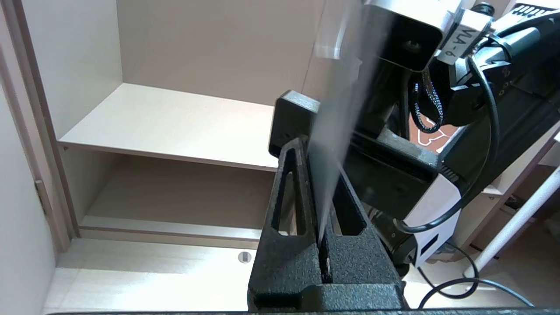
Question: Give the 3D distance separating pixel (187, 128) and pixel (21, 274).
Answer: 23.6 inches

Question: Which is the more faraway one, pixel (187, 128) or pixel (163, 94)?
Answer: Pixel (163, 94)

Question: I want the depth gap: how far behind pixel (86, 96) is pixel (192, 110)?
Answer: 6.6 inches

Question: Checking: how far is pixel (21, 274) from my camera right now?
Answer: 27.3 inches

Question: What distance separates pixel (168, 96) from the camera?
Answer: 46.7 inches

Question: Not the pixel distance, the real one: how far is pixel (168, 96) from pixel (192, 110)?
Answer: 5.6 inches

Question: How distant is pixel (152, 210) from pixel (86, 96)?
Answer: 19.0 inches

